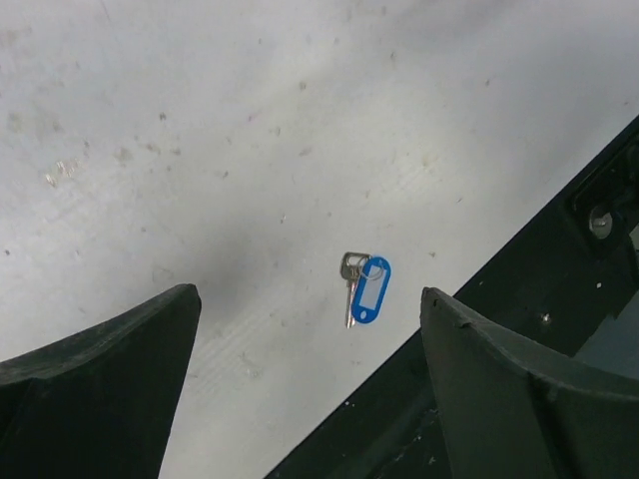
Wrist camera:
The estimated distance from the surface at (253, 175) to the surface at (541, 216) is 25cm.
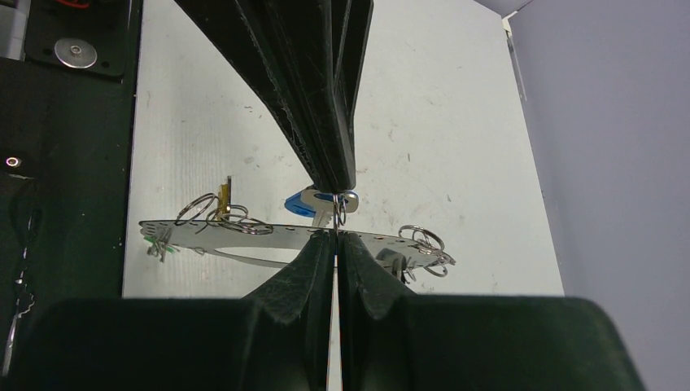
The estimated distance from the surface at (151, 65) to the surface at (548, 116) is 74cm.
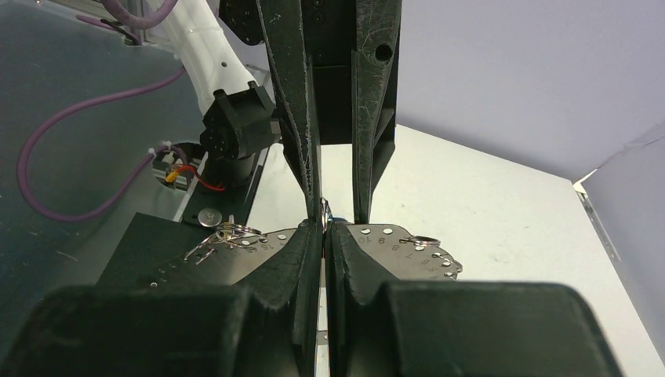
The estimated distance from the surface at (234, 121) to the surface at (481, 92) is 52cm.
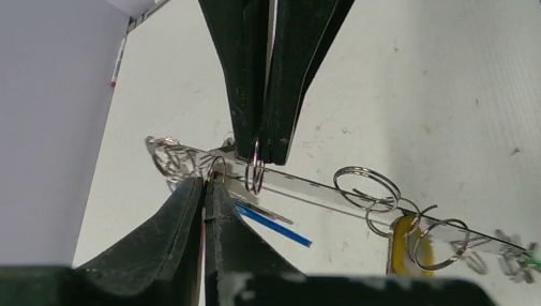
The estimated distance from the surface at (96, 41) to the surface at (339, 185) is 71cm.
